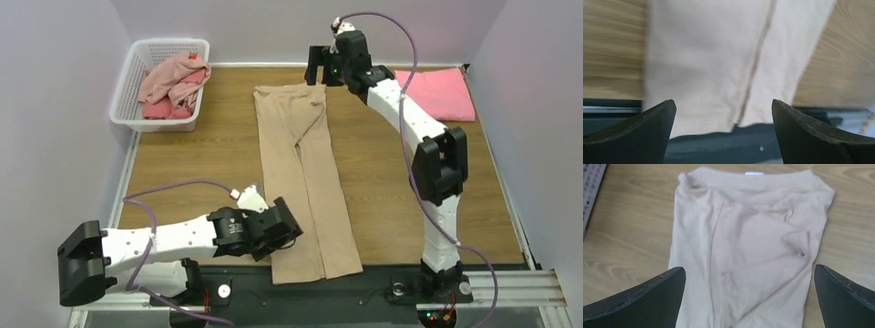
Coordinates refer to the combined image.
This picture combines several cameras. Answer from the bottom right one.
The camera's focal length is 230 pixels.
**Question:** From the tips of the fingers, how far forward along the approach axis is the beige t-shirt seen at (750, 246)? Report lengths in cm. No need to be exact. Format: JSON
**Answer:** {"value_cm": 13}

